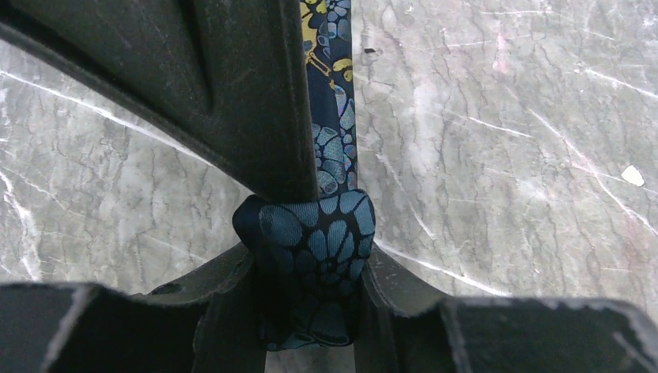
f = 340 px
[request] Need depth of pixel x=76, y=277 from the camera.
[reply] 14.9 cm
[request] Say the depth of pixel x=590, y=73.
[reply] 17.6 cm
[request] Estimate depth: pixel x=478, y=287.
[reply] 14.8 cm
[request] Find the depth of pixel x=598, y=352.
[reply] 3.1 cm
